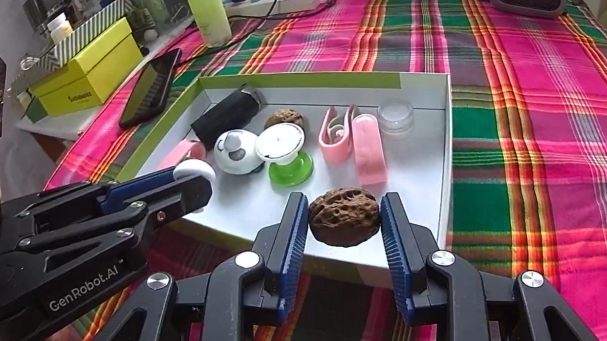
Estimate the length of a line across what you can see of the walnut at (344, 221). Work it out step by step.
True size ≈ 2.4 cm
Edge pixels: (340, 188), (347, 246)
Apparent size = √((347 - 340)² + (246 - 188)²) = 58 px
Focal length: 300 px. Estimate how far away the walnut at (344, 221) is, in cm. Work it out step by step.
Depth = focal length × true size / apparent size = 300 × 2.4 / 58 = 12.4 cm
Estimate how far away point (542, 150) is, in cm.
18.2
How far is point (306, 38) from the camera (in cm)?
36.7
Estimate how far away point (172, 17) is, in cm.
57.5
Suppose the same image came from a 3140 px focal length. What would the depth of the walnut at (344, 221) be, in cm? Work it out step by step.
Depth = focal length × true size / apparent size = 3140 × 2.4 / 58 = 129.9 cm
